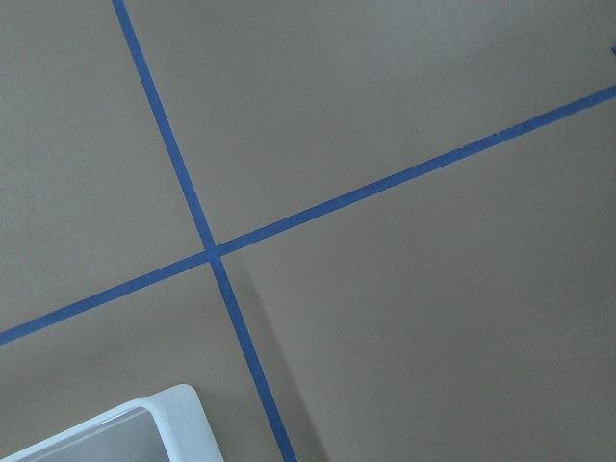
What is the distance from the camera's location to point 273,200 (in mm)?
381

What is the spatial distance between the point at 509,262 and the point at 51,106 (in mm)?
419

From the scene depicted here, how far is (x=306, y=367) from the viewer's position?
1.189 ft

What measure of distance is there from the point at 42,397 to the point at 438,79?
427 mm

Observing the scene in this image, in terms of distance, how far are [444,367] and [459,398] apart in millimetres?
27

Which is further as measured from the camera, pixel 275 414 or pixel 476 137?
pixel 476 137

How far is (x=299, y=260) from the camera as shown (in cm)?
37.4

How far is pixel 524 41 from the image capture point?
39.2 cm

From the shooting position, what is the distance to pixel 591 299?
36.2cm

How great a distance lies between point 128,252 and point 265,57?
20.8 cm

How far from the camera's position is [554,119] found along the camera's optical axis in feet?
1.255

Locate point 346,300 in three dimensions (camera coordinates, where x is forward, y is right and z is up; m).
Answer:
(0.368, 0.031, -0.055)

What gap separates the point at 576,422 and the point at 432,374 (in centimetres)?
11.7

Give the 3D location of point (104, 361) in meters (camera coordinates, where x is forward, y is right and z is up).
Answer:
(0.368, -0.168, -0.105)

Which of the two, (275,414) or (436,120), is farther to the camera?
(436,120)

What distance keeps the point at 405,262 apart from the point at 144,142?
247 mm

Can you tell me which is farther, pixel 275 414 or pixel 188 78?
pixel 188 78

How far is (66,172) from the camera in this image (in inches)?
15.34

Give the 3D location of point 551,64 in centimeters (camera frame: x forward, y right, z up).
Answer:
(38.9, 21.1, 14.8)

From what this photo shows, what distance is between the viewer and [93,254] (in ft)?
1.246

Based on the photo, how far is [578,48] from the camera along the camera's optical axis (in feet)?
1.279
